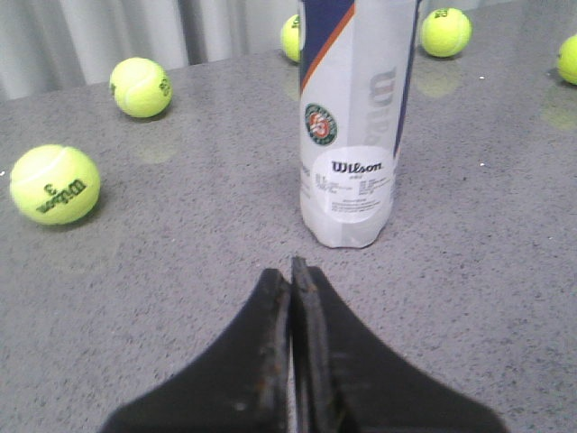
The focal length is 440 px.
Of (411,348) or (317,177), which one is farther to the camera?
(317,177)

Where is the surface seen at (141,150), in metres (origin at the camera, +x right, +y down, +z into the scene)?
(-0.162, -0.051, 0.485)

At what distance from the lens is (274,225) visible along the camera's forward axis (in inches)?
15.09

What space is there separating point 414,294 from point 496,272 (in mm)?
67

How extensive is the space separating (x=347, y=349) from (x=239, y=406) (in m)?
0.025

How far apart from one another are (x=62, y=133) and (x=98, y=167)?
3.79 inches

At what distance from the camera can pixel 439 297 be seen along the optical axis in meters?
0.319

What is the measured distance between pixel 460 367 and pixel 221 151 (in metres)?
0.311

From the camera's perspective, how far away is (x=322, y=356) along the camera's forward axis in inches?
3.05

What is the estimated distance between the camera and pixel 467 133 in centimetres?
48.3

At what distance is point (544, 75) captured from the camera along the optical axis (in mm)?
586

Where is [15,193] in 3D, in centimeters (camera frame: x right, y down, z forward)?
(-22.2, -0.2, 36.1)

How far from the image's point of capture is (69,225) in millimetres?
393

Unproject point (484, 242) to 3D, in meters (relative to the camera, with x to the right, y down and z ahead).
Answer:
(0.157, 0.037, 0.359)

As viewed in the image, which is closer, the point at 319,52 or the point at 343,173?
the point at 319,52

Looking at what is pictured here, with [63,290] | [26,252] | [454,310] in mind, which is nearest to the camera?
[454,310]

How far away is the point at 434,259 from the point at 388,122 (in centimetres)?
12.7

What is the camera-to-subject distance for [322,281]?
0.357 ft

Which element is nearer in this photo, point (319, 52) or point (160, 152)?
point (319, 52)

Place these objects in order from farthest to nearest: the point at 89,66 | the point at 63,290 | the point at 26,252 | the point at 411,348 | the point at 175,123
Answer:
1. the point at 89,66
2. the point at 175,123
3. the point at 26,252
4. the point at 63,290
5. the point at 411,348

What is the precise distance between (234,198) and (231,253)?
7.2 cm

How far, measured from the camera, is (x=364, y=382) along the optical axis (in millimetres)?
67

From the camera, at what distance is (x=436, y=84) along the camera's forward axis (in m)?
0.578
